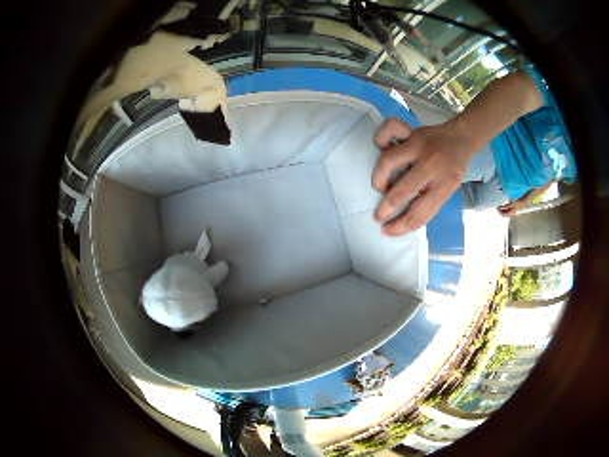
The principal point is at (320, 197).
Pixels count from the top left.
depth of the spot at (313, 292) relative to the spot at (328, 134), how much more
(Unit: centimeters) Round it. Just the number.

4

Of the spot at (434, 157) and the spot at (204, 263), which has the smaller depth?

spot at (434, 157)

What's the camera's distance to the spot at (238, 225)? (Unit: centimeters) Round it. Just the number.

21

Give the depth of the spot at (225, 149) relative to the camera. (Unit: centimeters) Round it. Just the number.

13

